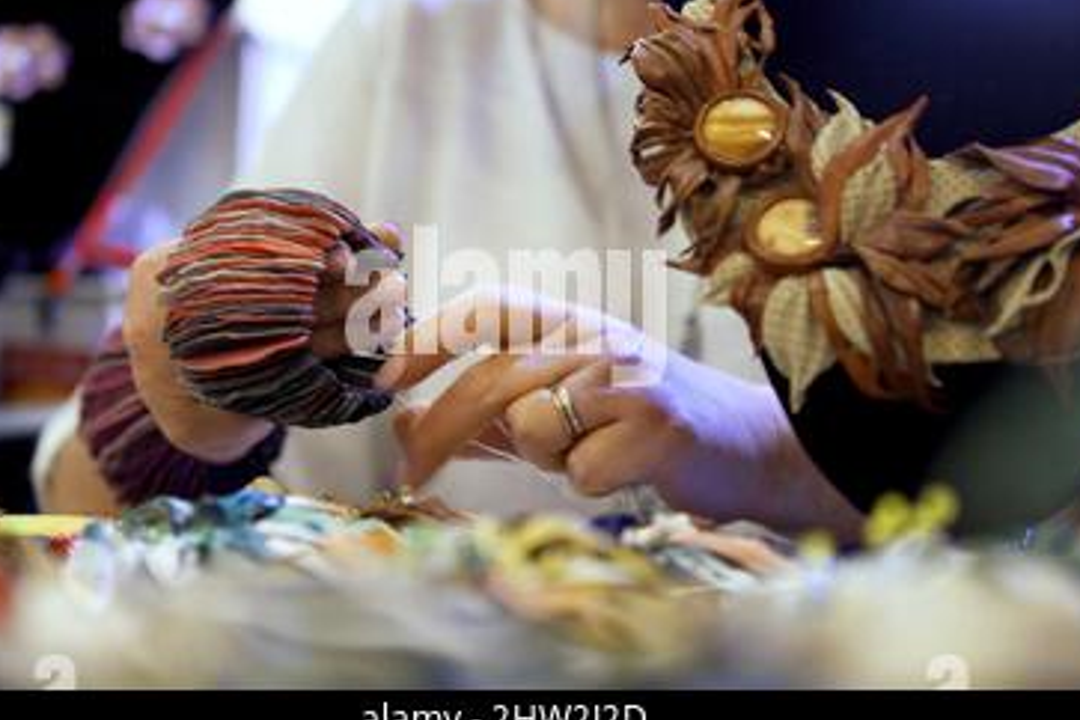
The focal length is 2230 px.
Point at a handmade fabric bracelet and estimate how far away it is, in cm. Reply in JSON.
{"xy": [266, 310], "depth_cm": 75.2}
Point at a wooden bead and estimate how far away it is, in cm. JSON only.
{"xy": [739, 129], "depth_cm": 73.6}
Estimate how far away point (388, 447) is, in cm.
78.5
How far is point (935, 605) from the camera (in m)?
0.680
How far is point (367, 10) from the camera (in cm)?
87.0
